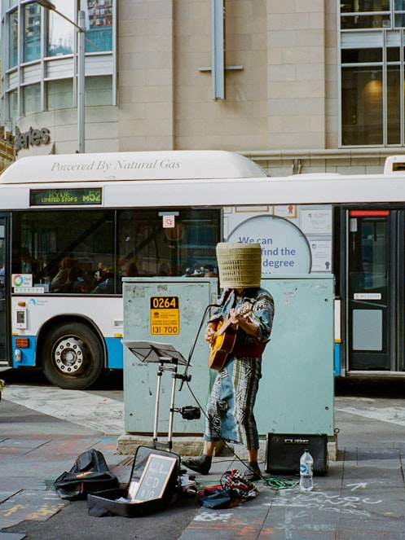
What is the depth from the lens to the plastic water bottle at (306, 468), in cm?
656.2
